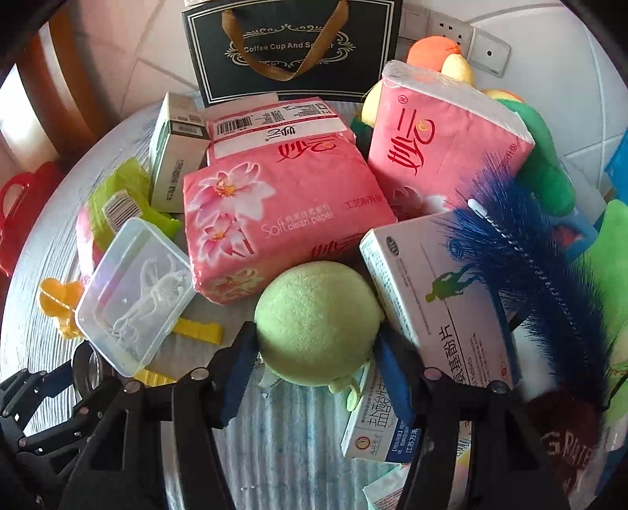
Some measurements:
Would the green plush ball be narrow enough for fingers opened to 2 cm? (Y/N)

N

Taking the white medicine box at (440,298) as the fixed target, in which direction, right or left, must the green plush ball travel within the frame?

right

